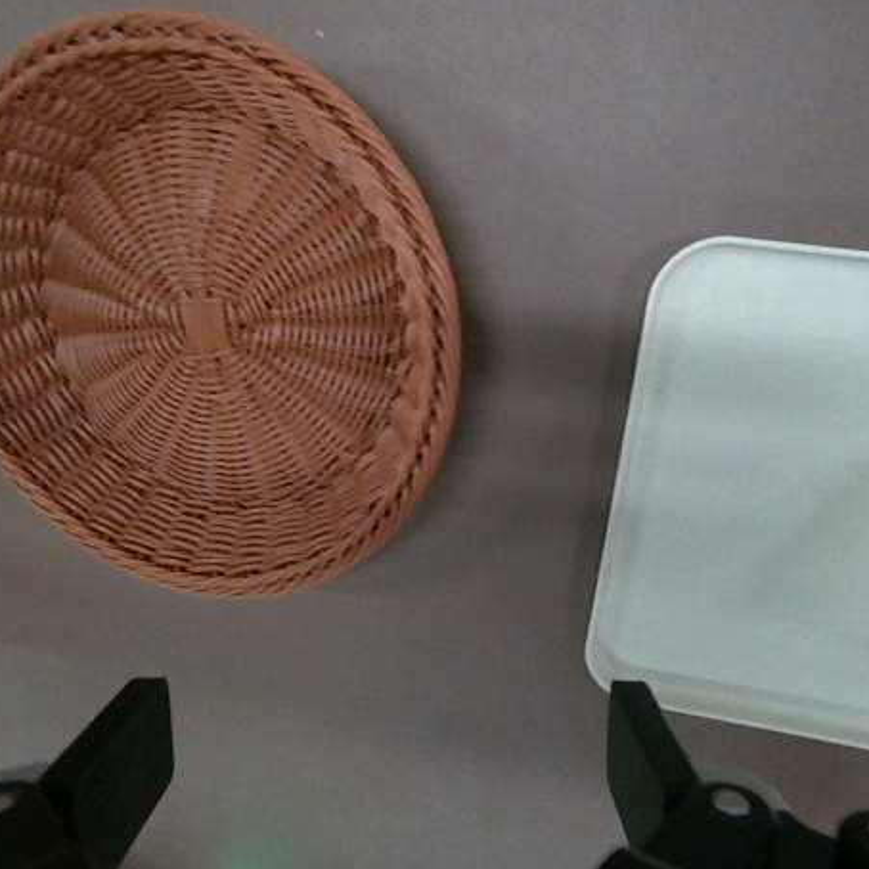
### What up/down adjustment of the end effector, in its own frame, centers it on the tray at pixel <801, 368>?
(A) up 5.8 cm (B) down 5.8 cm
A

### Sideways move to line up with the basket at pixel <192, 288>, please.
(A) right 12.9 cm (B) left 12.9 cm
B

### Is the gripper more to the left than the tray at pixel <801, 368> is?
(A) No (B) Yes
B

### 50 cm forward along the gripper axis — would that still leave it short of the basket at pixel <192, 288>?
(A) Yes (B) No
B

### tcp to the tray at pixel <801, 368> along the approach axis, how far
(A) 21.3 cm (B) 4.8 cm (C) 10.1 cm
A

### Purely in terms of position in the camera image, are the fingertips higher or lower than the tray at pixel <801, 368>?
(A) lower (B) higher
A

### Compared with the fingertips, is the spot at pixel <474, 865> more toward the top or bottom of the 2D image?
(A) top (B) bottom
B

